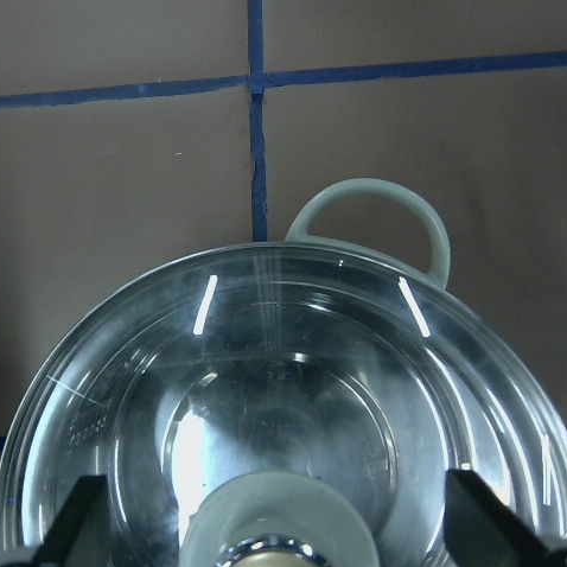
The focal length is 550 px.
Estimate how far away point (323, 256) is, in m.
0.234
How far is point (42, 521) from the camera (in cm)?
24.8
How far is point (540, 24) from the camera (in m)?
0.349
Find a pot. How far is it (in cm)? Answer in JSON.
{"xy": [309, 356], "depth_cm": 31.1}
